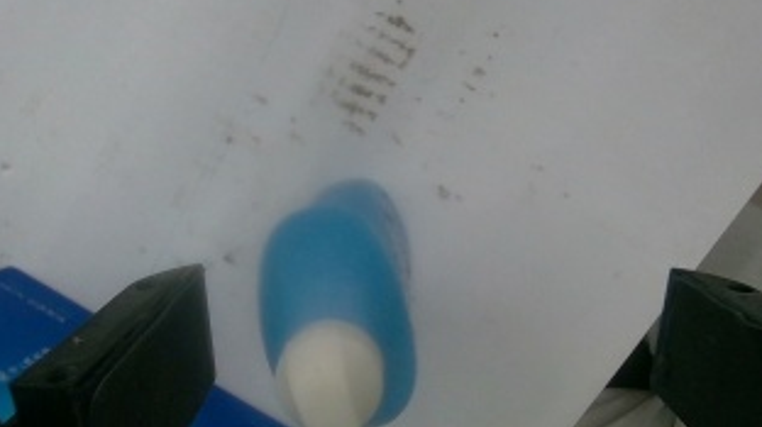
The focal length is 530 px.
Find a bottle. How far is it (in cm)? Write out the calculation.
Pixel: (333, 269)
Opposite edges: (263, 319), (406, 310)
Size in the image = sqrt((406 - 263)^2 + (319 - 310)^2) = 143 px
True size ≈ 5.0 cm
Distance from the camera = focal length * true size / size in the image = 530 * 5.0 / 143 = 18.5 cm
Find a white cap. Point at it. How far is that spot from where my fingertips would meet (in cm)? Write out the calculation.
Where the fingertips would meet: at (424, 289), depth ≈ 11.4 cm
White cap: at (330, 364), depth ≈ 15.3 cm
Forward = object depth - fingertip depth = 15.3 - 11.4 = 3.9 cm
Right of the fingertips ≈ -2.4 cm
Down from the fingertips ≈ 2.4 cm
Straight-line distance = sqrt(forward^2 + right^2 + down^2) = sqrt(3.9^2 + (-2.4)^2 + 2.4^2) = 5.2 cm
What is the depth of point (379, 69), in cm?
31.9
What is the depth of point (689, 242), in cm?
33.2
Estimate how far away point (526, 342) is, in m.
0.350
